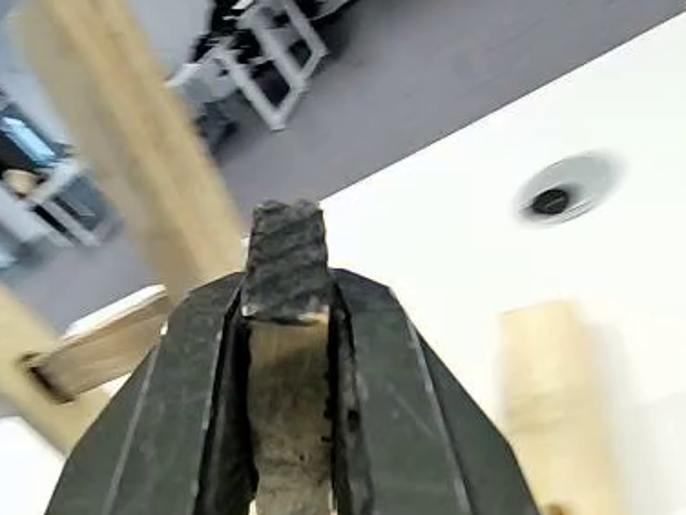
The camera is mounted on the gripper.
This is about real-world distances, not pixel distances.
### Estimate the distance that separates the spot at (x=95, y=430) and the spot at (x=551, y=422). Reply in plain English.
The distance is about 18.7 cm.

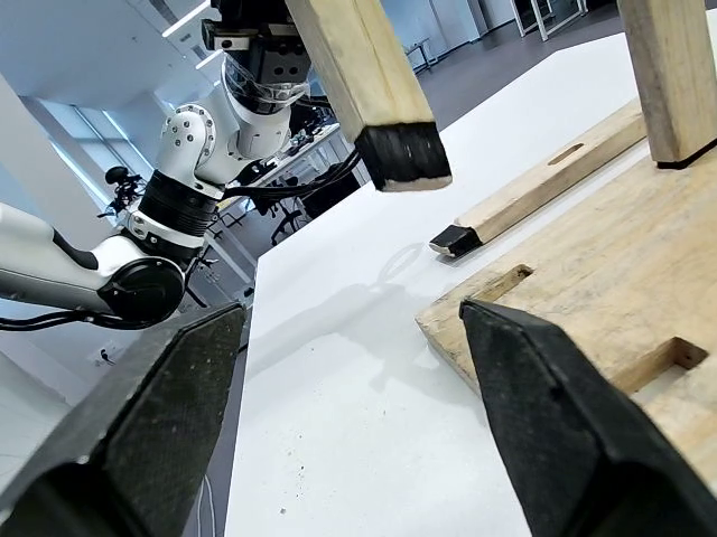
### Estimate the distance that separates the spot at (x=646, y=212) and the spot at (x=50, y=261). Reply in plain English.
The distance is about 42.3 cm.

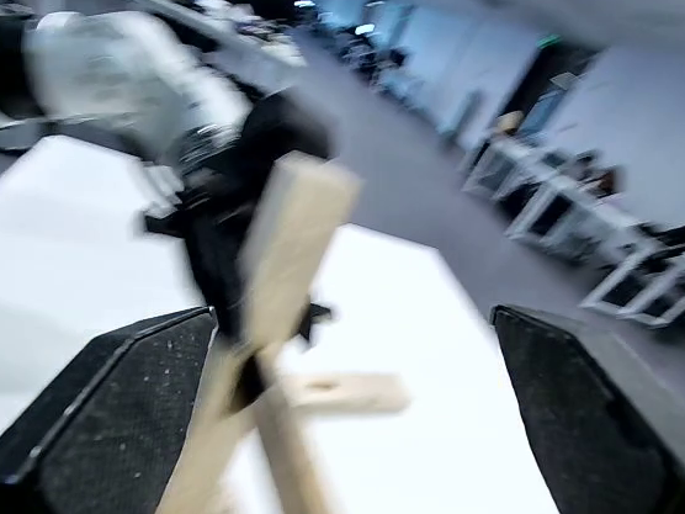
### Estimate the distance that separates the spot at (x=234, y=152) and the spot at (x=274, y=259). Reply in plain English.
The distance is about 7.4 cm.

